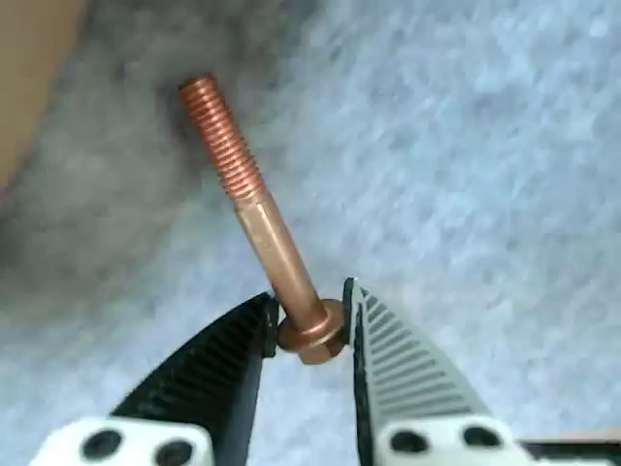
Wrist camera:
Prompt: depth of the spot at x=266, y=431
Response: 18 cm

Prompt: How far is the spot at x=52, y=324 to the copper bolt seen at x=263, y=218?
Response: 8 cm

Prompt: distance camera the copper bolt seen at x=263, y=218
Response: 10 cm

Prompt: Give me the depth of the spot at x=452, y=146.
Response: 11 cm

Prompt: depth check: the spot at x=265, y=245 vs the spot at x=97, y=363, which is farther
Response: The spot at x=97, y=363

Prompt: Is the spot at x=38, y=123 farther from the camera than the spot at x=52, y=324, or is it the other way around?
Response: The spot at x=52, y=324

Prompt: Find the distance between the spot at x=452, y=146 and the spot at x=38, y=123.
Response: 10 cm

Prompt: I want to know how far the spot at x=436, y=68 is from the camera.
Response: 10 cm

